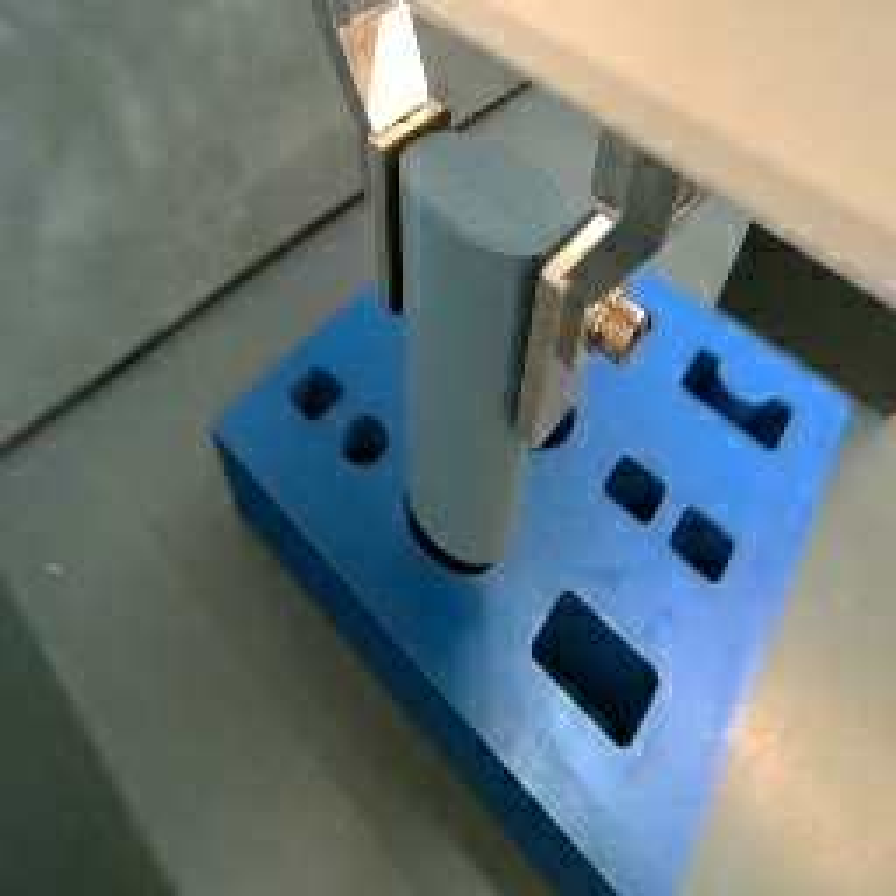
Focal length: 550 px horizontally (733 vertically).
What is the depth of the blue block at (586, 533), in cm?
26.2
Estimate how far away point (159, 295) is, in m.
0.346
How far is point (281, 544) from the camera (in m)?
0.262
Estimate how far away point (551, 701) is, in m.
0.200
